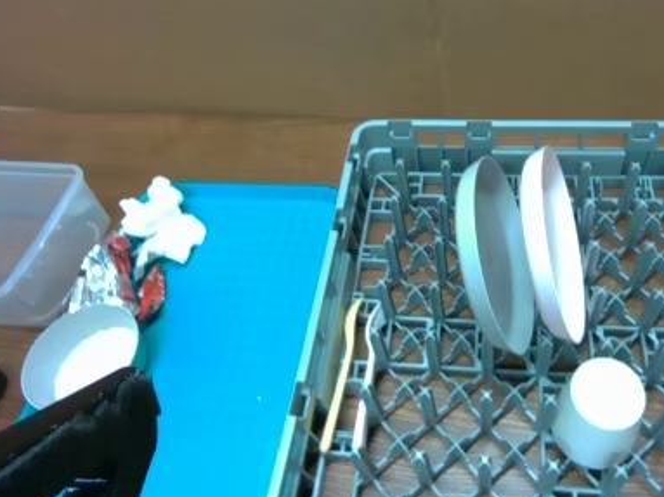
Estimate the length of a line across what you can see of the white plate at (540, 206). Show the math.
Actual size ≈ 16.3 cm
Opposite edges: (535, 152), (569, 340)
Size in pixels = √((569 − 535)² + (340 − 152)²) = 191 px
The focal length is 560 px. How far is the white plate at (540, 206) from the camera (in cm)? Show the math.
Depth = focal length × actual size / size in pixels = 560 × 16.3 / 191 = 47.8 cm
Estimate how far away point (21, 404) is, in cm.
60.1
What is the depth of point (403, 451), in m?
0.523
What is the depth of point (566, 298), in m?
0.534
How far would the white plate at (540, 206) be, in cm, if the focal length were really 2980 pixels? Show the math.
Depth = focal length × actual size / size in pixels = 2980 × 16.3 / 191 = 254.3 cm
